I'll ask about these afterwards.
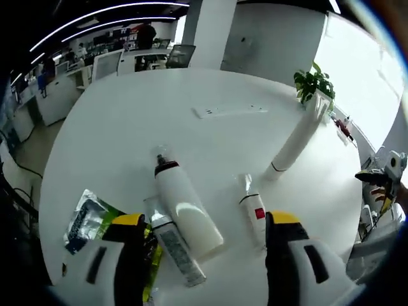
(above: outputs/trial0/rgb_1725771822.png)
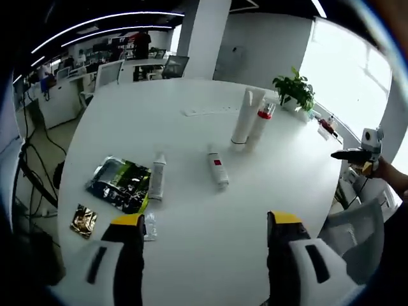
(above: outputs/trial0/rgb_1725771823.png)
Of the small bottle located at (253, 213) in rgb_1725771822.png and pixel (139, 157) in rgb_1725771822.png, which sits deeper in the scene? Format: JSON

{"estimate": "pixel (139, 157) in rgb_1725771822.png"}

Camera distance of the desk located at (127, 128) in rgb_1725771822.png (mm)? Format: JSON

{"estimate_mm": 279}

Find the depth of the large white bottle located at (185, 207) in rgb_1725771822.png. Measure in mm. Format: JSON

{"estimate_mm": 147}

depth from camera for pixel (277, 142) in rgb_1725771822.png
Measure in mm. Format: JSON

{"estimate_mm": 340}

